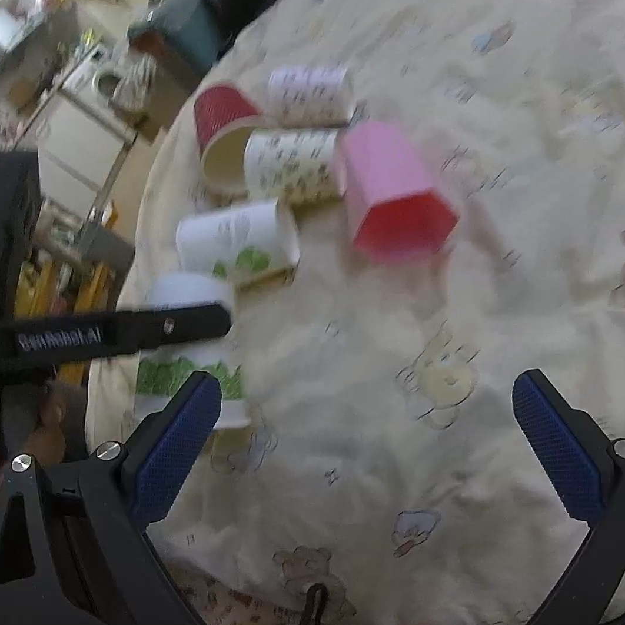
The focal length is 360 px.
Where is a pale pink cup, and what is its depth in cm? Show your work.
Location: (402, 216)
Edges: (348, 219), (428, 169)
Size in pixels = sqrt((428 - 348)^2 + (219 - 169)^2) = 94 px
Actual size: about 5.8 cm
Depth = focal length * actual size / size in pixels = 360 * 5.8 / 94 = 22.2 cm
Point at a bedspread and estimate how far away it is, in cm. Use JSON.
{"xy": [617, 75], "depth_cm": 22.1}
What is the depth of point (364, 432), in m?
0.198
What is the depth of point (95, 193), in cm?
198.2
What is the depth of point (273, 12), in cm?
51.3
